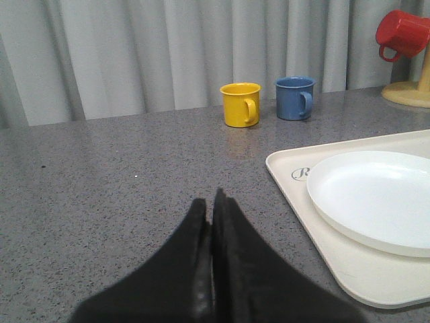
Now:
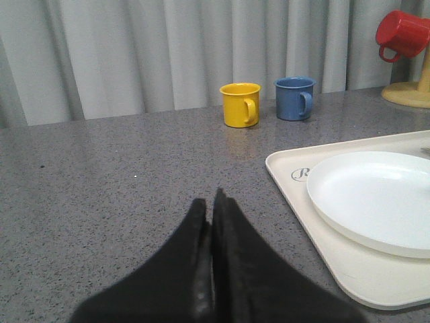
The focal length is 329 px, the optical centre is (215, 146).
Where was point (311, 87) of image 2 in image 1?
[311, 86]
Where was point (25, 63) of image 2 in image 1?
[26, 63]
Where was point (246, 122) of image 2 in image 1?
[246, 122]
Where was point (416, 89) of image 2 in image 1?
[417, 88]
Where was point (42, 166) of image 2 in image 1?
[43, 166]
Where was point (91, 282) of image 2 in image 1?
[92, 282]
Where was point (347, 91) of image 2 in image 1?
[347, 90]
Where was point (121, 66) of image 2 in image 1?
[121, 67]
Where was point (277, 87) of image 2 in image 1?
[278, 86]
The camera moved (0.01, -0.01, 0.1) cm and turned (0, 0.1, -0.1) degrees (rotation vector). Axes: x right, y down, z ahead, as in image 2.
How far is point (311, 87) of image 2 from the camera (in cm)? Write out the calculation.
Match in image 1: (311, 86)
Lens distortion: small
With the camera's turn undone = (311, 86) rotated by (0, -0.1, 0.1) degrees = (310, 86)
Shift in x = 310 - 311 = -1 px, too small to triangulate
Depth: about 61.0 cm
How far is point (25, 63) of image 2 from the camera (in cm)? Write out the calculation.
Match in image 1: (26, 63)
Lens distortion: small
With the camera's turn undone = (26, 63) rotated by (0, -0.1, 0.1) degrees = (25, 63)
Shift in x = 25 - 25 = 0 px, too small to triangulate
Depth: about 66.3 cm
